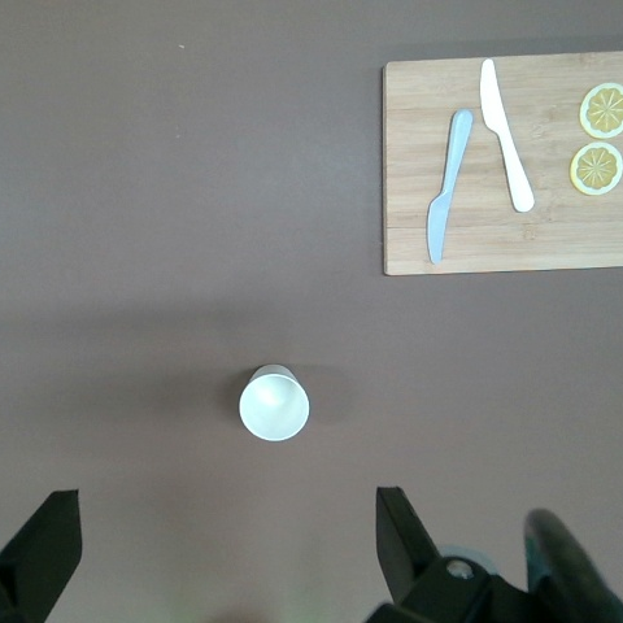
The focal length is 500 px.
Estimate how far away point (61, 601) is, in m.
0.685
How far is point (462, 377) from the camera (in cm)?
62.6
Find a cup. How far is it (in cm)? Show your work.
Position in the image: (273, 404)
Endpoints: (248, 430), (298, 380)
Size in pixels = sqrt((298 - 248)^2 + (430 - 380)^2) = 71 px
Physical size ≈ 7.7 cm
Distance = focal length * physical size / size in pixels = 500 * 7.7 / 71 = 54.2 cm
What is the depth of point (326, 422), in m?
0.638
